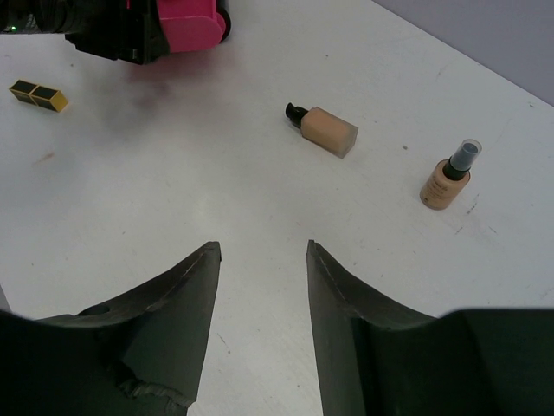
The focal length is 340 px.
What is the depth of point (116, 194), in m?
0.419
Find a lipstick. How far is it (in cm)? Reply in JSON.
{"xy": [38, 94], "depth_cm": 47.8}
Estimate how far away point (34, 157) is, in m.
0.451
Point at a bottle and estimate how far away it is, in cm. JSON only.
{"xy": [449, 177], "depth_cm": 35.7}
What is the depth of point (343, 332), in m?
0.074
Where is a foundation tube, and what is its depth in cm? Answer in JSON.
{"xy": [325, 130], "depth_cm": 42.6}
